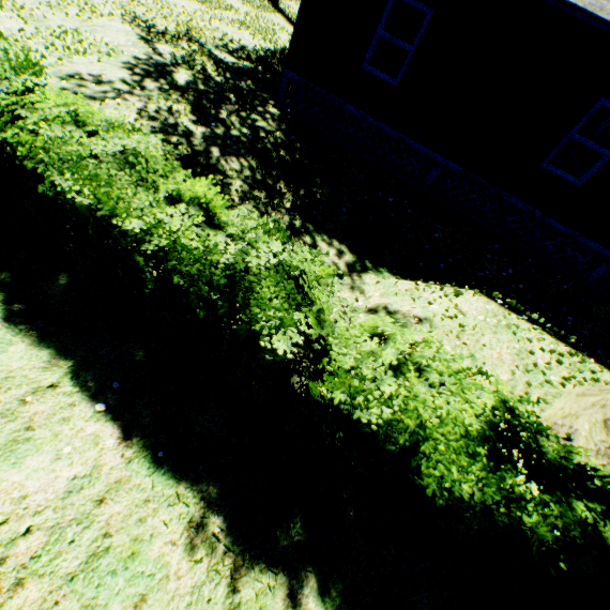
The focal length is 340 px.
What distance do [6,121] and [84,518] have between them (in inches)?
159

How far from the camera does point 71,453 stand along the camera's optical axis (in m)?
3.25

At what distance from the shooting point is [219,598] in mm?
3029

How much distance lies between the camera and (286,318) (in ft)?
9.68

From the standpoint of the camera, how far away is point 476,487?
9.22ft

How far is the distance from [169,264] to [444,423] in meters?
2.81

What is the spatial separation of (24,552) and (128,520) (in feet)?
2.48

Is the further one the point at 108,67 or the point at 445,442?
the point at 108,67

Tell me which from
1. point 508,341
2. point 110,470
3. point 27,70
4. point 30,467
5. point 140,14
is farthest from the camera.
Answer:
point 140,14

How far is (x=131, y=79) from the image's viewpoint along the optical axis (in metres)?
8.24

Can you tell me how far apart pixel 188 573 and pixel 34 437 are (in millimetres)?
1875

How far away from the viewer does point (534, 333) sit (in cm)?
639

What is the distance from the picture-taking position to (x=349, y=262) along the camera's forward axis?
6624 millimetres

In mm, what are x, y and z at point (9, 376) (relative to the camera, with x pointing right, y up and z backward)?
(-2951, -699, -3396)

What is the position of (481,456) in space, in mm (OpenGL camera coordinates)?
(1478, -1262, -2953)

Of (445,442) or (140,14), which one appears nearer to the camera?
(445,442)

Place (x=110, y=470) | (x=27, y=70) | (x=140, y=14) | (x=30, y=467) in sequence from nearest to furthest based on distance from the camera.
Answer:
(x=30, y=467) → (x=110, y=470) → (x=27, y=70) → (x=140, y=14)

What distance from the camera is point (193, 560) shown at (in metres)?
3.13

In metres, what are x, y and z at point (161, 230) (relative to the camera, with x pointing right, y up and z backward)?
(-1.39, 0.73, -3.25)

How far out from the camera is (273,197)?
7136 millimetres

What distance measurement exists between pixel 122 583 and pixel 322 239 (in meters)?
5.66

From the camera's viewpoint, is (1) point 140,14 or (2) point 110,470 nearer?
(2) point 110,470

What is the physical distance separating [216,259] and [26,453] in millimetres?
2405
